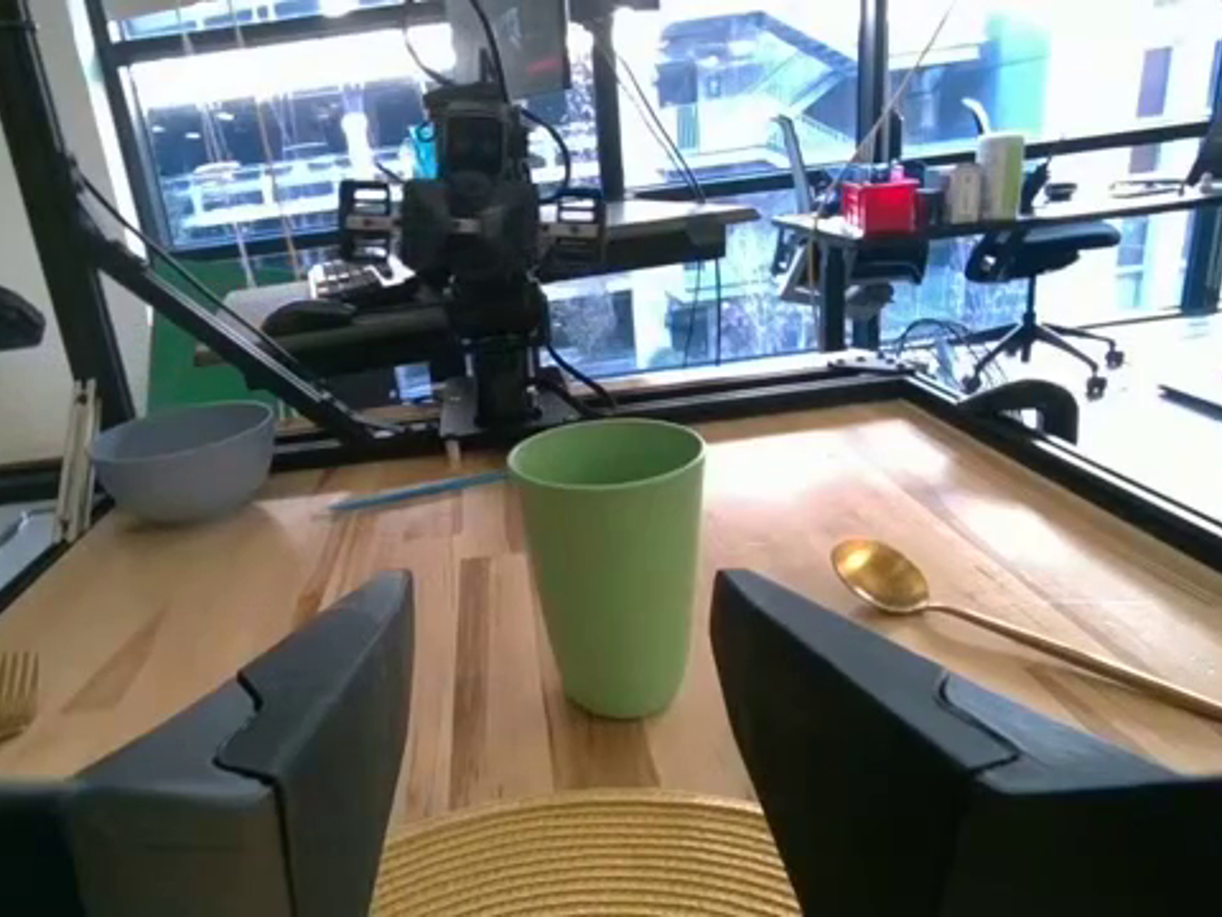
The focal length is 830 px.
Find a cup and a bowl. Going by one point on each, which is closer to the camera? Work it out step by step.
Cup: pixel (602, 602), depth ≈ 34.4 cm
Bowl: pixel (184, 462), depth ≈ 61.1 cm
Comparison: 34.4 < 61.1
Answer: cup
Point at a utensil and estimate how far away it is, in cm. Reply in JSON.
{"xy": [879, 574], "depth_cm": 43.9}
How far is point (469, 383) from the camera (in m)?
0.87
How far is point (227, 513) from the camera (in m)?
0.67
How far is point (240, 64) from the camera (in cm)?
316.4
